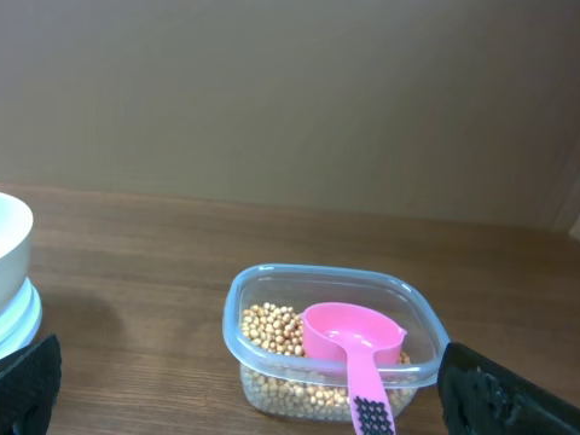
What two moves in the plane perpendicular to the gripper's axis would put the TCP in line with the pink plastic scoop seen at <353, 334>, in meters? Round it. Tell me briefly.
Move the gripper 0.08 meters right and 0.15 meters down.
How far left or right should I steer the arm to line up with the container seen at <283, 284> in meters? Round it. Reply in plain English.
0.03 meters right to line up with the container seen at <283, 284>.
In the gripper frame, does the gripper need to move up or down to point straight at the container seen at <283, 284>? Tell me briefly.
Move the gripper down.
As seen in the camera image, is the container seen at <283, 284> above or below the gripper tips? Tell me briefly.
In the camera image, the container seen at <283, 284> is above the gripper tips.
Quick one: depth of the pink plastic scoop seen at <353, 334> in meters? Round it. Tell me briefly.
I'd say 0.32 meters.
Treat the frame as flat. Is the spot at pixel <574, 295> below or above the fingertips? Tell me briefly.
In the frame, the spot at pixel <574, 295> is above the fingertips.
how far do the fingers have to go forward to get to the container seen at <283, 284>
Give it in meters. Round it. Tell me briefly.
About 0.22 meters along the axis.
